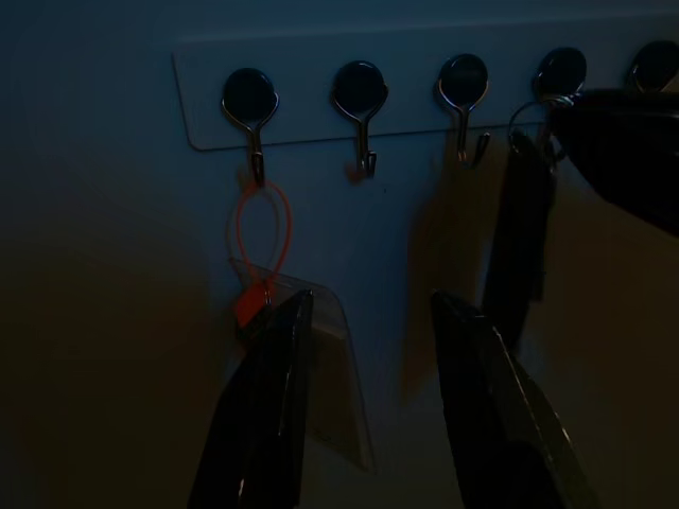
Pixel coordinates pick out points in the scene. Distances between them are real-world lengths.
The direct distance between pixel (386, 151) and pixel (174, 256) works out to 9.6 cm.
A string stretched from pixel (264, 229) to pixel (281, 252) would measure 1.2 cm.
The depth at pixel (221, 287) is 17.9 cm.
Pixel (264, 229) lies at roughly 17.4 cm from the camera.
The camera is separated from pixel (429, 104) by 16.4 cm.
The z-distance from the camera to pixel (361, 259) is 18.4 cm.
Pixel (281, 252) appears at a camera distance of 17.8 cm.
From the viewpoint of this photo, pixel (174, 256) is 17.2 cm away.
